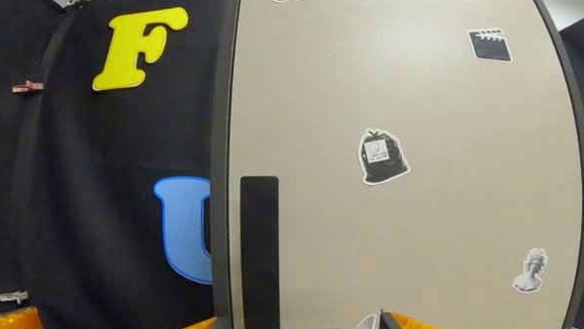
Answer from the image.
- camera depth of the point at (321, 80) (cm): 23
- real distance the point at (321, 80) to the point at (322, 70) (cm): 1
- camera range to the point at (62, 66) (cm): 68
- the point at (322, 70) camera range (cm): 23
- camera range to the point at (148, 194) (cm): 68
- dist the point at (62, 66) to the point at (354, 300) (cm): 94
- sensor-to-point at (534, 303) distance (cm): 18
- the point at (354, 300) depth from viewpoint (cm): 20
